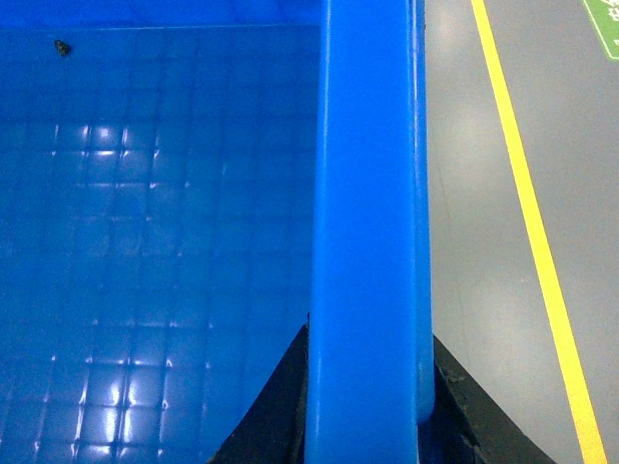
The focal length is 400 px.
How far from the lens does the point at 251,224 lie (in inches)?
9.35

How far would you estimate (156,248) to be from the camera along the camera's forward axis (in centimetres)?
23.9

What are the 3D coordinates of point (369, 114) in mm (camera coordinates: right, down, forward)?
(11, -21, 71)

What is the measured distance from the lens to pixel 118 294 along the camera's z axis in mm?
235

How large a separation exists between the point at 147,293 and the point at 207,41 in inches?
6.49

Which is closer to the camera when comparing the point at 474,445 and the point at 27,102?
the point at 474,445

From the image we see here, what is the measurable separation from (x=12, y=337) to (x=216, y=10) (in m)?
0.236

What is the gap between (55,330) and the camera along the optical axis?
0.234 meters

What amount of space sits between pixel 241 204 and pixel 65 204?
4.35 inches

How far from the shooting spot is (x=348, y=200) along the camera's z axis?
0.068 metres

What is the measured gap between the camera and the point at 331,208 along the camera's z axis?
0.220 ft

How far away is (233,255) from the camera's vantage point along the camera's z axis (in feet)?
0.769

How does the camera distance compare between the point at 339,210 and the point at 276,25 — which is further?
the point at 276,25

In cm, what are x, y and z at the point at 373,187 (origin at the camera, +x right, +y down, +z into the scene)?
(1.1, -0.8, 6.9)

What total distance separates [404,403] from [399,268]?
0.069 ft

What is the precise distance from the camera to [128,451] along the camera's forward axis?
21.5 centimetres

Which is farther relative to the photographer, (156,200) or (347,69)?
(156,200)

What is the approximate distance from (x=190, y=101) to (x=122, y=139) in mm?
49

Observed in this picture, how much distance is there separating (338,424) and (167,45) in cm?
27.4

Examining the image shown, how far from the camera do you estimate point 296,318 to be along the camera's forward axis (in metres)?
0.223

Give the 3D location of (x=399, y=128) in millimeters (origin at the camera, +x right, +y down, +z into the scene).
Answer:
(16, -18, 70)
